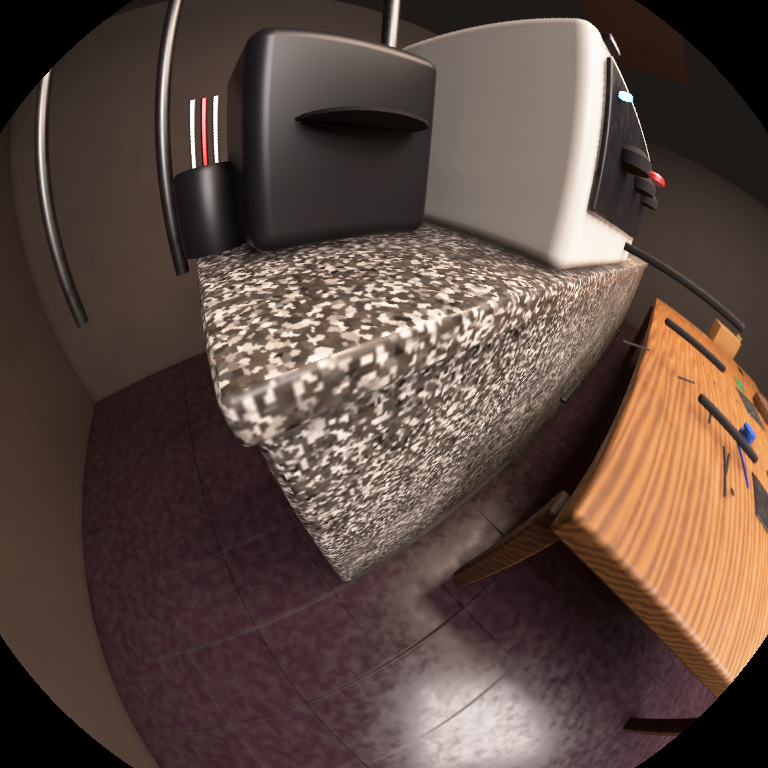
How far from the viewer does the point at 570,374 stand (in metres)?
0.99

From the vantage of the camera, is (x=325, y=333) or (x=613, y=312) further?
(x=613, y=312)

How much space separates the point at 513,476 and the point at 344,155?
4.462 feet

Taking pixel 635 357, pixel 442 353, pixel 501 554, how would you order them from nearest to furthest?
pixel 442 353, pixel 501 554, pixel 635 357

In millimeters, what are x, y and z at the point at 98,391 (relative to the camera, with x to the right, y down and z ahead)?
(-2162, 57, 1290)

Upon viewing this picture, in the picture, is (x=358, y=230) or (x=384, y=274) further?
(x=358, y=230)

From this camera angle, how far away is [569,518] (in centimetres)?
32.2

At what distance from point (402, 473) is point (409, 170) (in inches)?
18.34

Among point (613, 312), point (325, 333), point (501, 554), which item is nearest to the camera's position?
point (325, 333)

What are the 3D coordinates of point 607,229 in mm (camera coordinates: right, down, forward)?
(484, -334, 392)

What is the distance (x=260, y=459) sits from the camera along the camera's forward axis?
3.908ft

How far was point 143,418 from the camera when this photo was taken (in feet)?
4.18

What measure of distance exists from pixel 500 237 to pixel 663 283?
13.627ft

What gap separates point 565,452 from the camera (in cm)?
128.4

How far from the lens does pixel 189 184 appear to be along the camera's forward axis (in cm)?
26.1

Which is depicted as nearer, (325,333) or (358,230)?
(325,333)

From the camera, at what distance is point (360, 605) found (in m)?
0.76

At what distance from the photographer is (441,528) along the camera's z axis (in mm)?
1003

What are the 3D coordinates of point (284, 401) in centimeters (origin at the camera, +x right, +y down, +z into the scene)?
(-5.9, 1.0, 15.6)

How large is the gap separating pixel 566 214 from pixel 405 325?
13.24 inches

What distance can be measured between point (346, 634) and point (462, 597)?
0.44m

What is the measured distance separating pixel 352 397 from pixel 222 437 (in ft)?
4.50

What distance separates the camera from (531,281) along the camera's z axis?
0.30 meters
